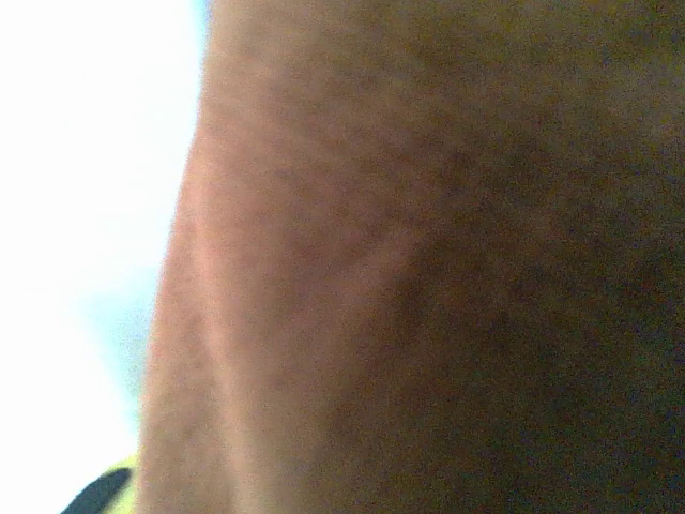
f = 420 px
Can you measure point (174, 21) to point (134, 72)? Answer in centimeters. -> Close to 1.2 cm.
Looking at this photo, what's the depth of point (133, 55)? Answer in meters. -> It's roughly 0.073 m from the lens.
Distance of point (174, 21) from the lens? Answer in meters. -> 0.074 m or so.
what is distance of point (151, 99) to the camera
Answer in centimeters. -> Close to 7.8 cm.
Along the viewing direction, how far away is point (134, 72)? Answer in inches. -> Depth: 2.9 in.
